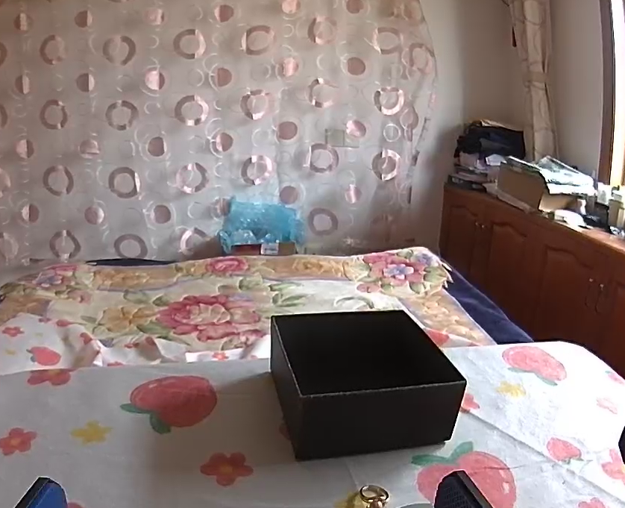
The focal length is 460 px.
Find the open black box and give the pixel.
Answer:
(365, 392)

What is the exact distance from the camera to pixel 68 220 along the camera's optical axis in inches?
77.75

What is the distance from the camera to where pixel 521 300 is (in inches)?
71.22

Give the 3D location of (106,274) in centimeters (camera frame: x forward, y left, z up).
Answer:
(136.3, 65.3, -4.7)

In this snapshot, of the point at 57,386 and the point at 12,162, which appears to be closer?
the point at 57,386

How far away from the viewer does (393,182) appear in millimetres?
2260

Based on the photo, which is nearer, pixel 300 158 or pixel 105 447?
pixel 105 447

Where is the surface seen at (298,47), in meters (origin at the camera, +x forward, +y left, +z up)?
(2.039, 0.037, 0.994)

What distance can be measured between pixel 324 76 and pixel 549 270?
131.1 cm

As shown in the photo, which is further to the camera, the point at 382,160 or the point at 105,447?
the point at 382,160

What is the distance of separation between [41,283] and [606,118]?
232.1 centimetres

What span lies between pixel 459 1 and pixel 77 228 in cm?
228.9

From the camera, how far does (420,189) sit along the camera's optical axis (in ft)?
7.76

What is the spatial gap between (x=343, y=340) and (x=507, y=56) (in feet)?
8.04

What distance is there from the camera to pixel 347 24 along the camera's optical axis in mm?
2047

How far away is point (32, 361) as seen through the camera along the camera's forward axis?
31.87 inches

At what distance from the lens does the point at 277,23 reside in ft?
6.50

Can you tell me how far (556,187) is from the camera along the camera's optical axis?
1659 millimetres
